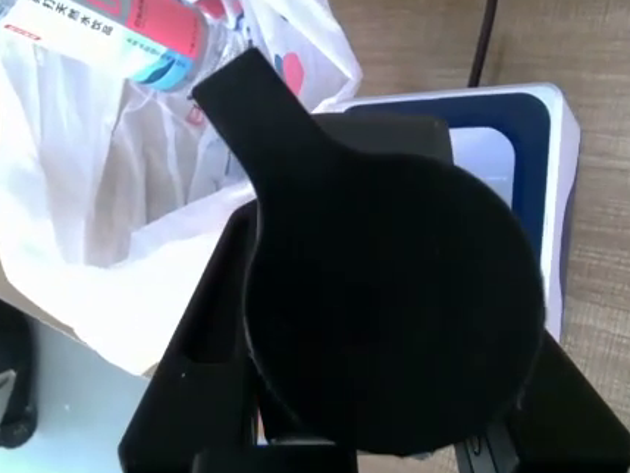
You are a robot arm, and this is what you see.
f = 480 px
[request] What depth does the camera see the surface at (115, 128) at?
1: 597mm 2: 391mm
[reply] 2: 391mm
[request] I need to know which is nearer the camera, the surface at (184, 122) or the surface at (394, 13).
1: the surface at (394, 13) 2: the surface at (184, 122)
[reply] 1: the surface at (394, 13)
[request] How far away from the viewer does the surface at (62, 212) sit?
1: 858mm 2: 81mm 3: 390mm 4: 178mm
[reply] 3: 390mm
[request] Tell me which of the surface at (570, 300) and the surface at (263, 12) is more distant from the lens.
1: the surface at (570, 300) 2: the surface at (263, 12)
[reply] 2: the surface at (263, 12)
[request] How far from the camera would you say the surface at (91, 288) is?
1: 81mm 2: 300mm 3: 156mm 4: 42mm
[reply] 2: 300mm
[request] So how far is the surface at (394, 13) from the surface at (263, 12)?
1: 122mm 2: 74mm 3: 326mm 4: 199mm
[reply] 2: 74mm
